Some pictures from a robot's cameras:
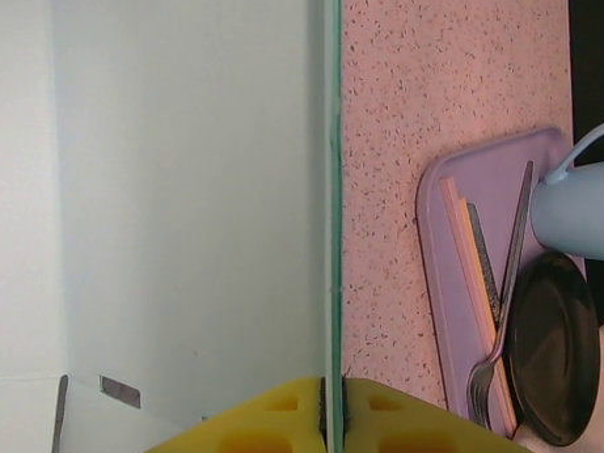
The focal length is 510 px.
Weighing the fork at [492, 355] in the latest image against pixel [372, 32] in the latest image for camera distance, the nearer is pixel [372, 32] in the latest image.
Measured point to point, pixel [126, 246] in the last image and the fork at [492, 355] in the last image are 29 cm apart.
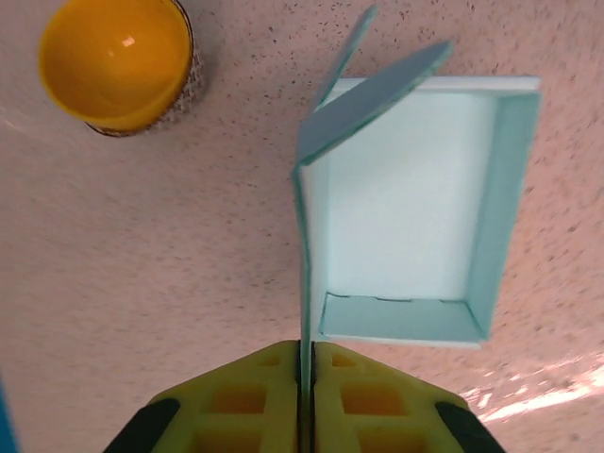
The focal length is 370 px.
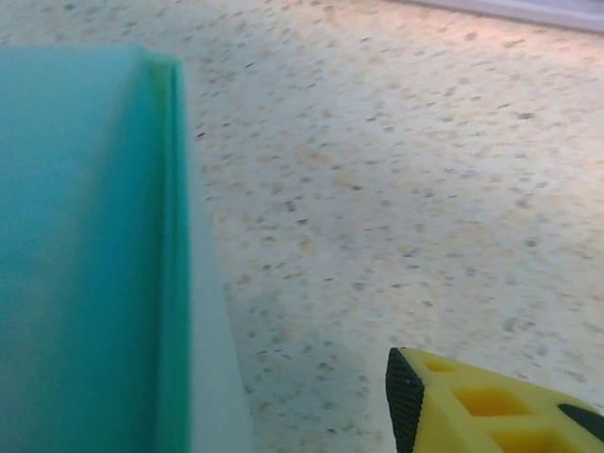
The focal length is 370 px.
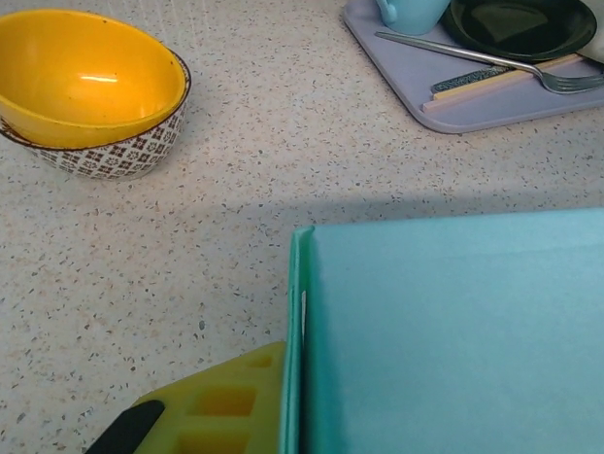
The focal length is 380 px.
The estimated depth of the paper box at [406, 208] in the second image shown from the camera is 23 cm.
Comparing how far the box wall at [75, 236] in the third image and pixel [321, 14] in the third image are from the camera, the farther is pixel [321, 14] in the third image.
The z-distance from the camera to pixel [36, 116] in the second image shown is 39 cm.
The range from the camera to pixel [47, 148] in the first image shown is 17 cm.
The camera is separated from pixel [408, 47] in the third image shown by 17 cm.
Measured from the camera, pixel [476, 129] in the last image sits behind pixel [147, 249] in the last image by 7 cm.
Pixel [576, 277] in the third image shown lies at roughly 15 cm from the camera.
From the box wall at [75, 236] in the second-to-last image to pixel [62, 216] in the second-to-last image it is 1 cm.
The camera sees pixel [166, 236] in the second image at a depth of 34 cm.
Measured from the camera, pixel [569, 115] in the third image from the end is 24 cm away.
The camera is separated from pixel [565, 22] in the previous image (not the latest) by 18 cm.
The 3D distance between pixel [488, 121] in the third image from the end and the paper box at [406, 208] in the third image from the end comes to 7 cm.
